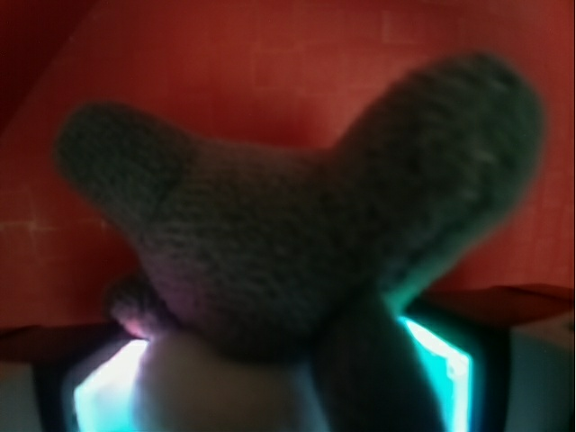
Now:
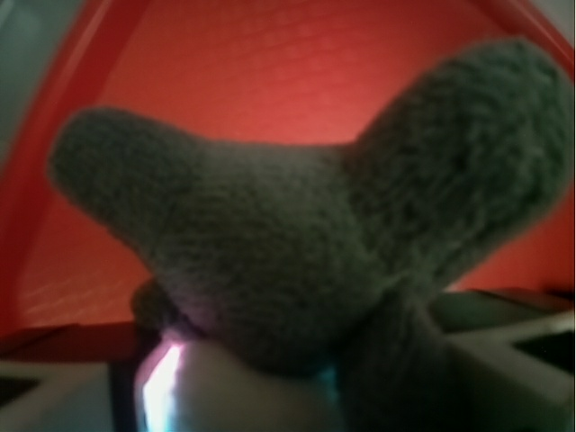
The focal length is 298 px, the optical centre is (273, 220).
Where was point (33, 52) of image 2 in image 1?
out of view
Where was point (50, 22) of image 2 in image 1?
out of view
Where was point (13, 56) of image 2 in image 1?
out of view
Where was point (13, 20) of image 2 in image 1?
out of view
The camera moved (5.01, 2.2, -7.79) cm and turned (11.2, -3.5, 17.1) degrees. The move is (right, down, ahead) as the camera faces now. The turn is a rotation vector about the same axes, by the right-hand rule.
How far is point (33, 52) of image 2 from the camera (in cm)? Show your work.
Match in image 1: out of view, so can't triangulate
Estimated depth ≈ 13.0 cm
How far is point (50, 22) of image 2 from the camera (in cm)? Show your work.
Match in image 1: out of view, so can't triangulate
Estimated depth ≈ 12.9 cm
